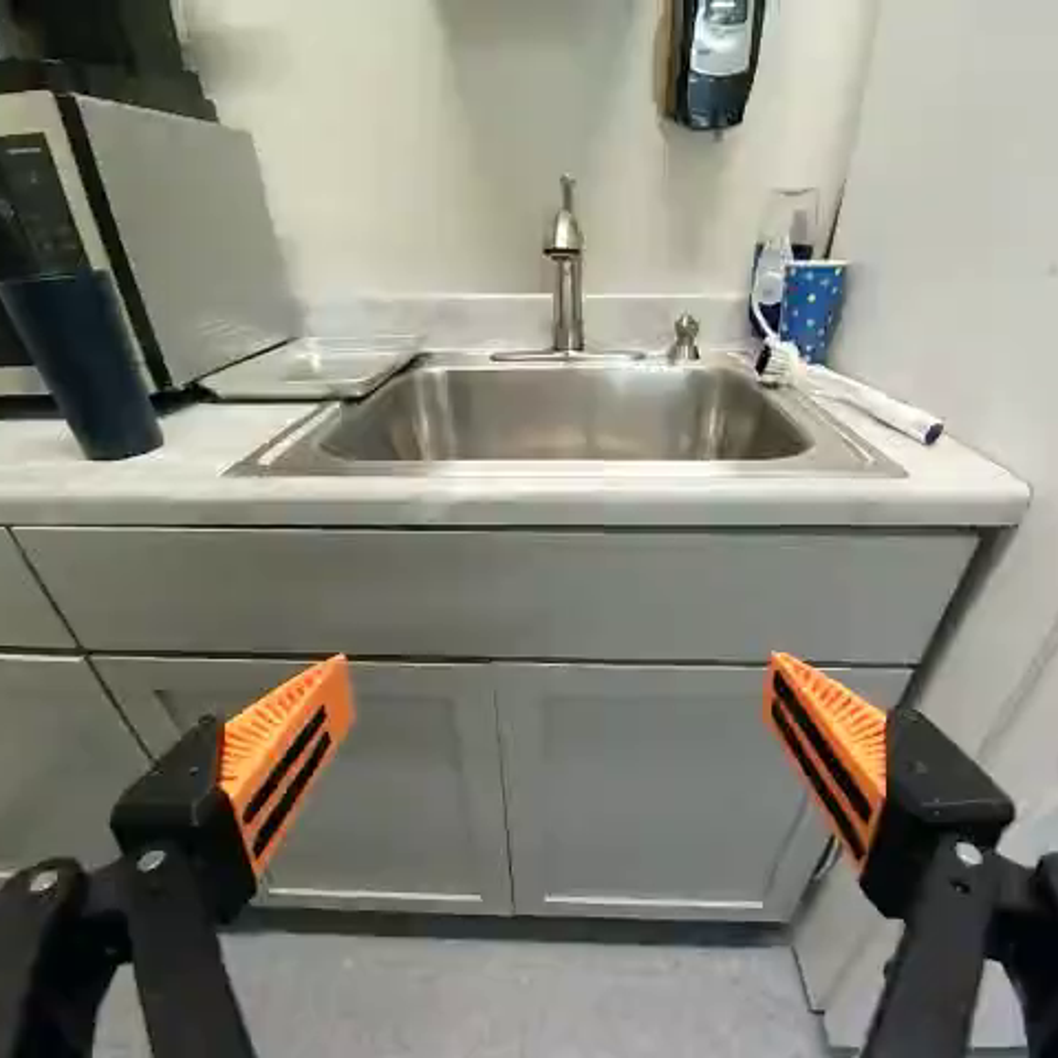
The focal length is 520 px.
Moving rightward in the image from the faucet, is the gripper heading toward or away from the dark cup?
away from
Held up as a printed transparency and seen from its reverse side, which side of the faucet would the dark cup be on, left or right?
right
